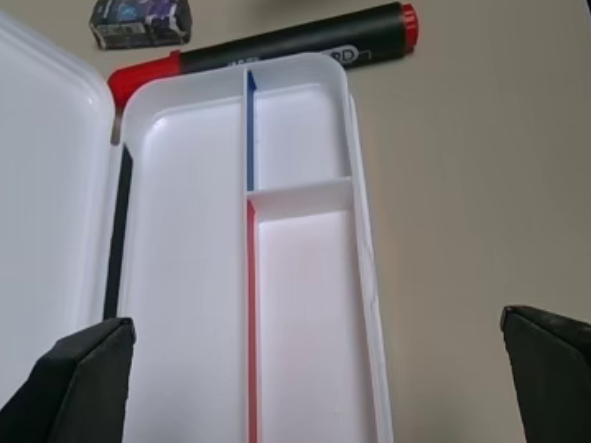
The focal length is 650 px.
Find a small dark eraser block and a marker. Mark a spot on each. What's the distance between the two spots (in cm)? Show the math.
Small dark eraser block: pixel (125, 22), depth ≈ 27.7 cm
Marker: pixel (377, 33), depth ≈ 25.3 cm
Offset across the image ≈ 10.5 cm
Depth offset = 27.7 − 25.3 = 2.4 cm
Total distance = √(offset across the image² + depth offset²) = √(10.5² + 2.4²) = 10.8 cm
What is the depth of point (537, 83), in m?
0.244
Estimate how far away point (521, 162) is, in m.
0.227
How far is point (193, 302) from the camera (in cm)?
21.6
